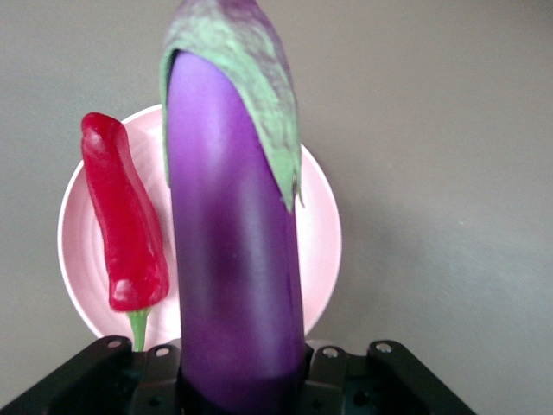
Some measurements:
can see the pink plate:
Yes
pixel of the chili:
(126, 225)
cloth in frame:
No
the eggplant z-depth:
9.2 cm
